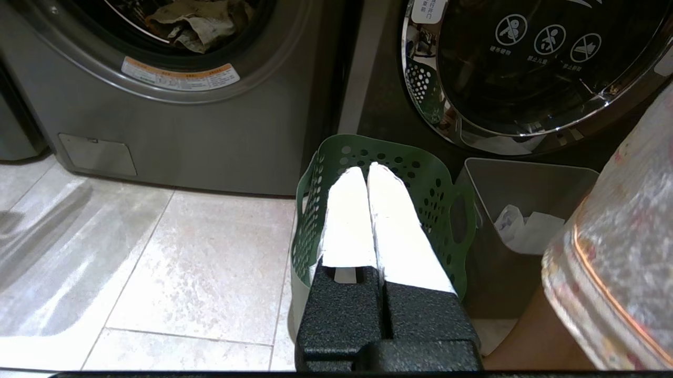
- Give an estimate of the distance between the surface at (214,315) and the surface at (430,196). Use centimeters.
- 52.8 centimeters
- please estimate depth for the surface at (203,267)
Use centimeters.
- 78.7 centimeters
- Could you check if the surface at (214,315) is closer to the camera than 28 centimeters? Write 1 for yes and 0 for no.
- 0
- What's the camera depth reading for the surface at (430,196)? Use centimeters.
- 74.6 centimeters
